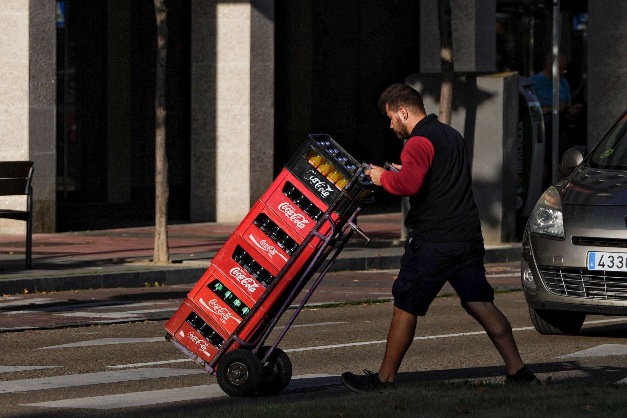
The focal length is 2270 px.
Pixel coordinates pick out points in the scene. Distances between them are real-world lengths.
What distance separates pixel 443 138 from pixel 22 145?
822 inches

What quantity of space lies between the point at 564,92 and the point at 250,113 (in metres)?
5.64

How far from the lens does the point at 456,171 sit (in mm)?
11734

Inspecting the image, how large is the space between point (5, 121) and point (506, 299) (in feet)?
40.3

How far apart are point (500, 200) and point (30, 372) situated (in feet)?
57.5

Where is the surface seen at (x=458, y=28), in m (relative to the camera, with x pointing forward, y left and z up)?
(39.41, -2.50, 3.12)

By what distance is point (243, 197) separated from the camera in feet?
122

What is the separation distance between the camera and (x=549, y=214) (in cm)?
1609

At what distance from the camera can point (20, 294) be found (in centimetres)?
2194

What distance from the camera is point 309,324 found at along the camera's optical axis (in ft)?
60.7

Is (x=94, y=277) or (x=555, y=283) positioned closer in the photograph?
(x=555, y=283)

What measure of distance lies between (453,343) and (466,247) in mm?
4561

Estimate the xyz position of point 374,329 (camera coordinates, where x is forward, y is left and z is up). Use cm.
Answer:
(1780, -47, -94)

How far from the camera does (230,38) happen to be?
37125 mm

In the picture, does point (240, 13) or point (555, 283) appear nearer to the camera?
point (555, 283)

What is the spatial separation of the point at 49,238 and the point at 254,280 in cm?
1924

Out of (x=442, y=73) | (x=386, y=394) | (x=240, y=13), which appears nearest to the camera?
(x=386, y=394)

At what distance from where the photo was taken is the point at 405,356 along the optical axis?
15000 mm

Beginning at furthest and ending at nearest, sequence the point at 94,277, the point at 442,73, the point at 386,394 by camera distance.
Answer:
the point at 442,73, the point at 94,277, the point at 386,394

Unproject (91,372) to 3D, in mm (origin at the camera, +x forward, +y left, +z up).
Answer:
(14047, 1372, -1007)

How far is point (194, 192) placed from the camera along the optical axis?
123 feet

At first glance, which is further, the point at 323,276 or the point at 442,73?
the point at 442,73

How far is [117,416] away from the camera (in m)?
11.0
